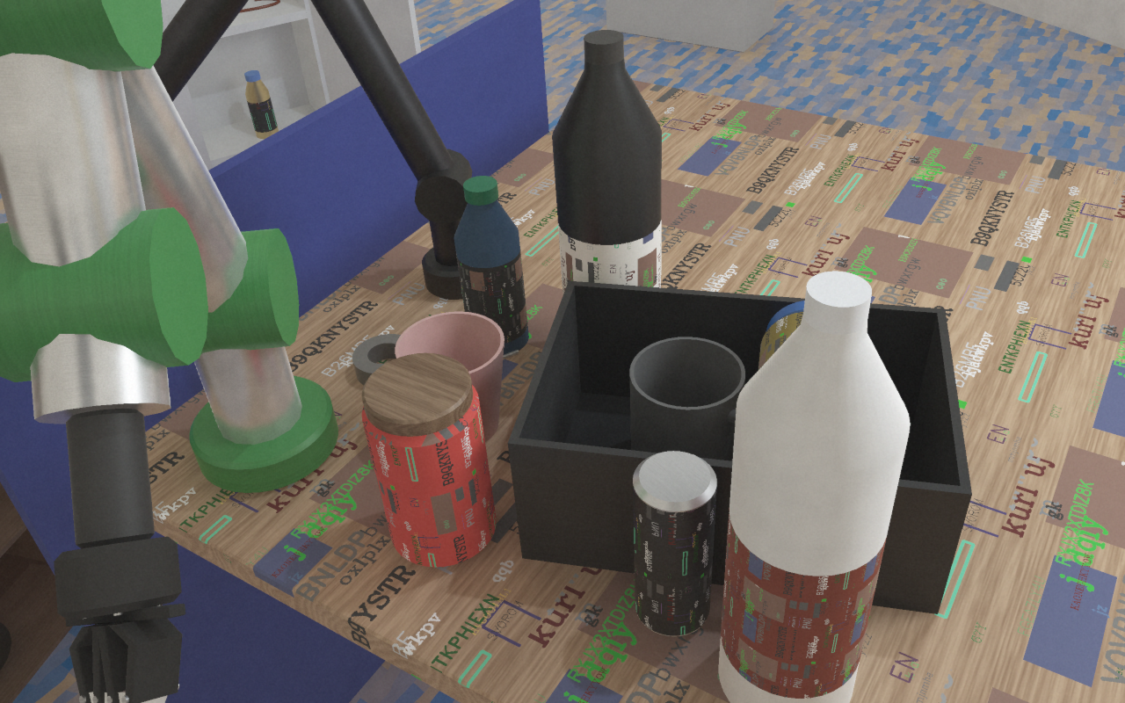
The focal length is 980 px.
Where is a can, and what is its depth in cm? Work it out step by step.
Position in the image: (673, 541)
Endpoints: (634, 543), (713, 543)
Apparent size = 713 - 634 = 79 px
True size ≈ 5.1 cm
Distance from the camera = focal length × true size / apparent size = 980 × 5.1 / 79 = 63.3 cm
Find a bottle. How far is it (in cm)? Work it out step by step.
Position in the image: (608, 174)
Endpoints: (599, 30), (616, 284)
Apparent size = √((616 - 599)² + (284 - 30)²) = 255 px
True size ≈ 20.3 cm
Distance from the camera = focal length × true size / apparent size = 980 × 20.3 / 255 = 78.0 cm
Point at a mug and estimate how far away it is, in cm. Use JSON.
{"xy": [685, 385], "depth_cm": 81.5}
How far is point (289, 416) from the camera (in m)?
0.82
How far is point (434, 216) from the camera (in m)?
0.96
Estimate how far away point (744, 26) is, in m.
3.58
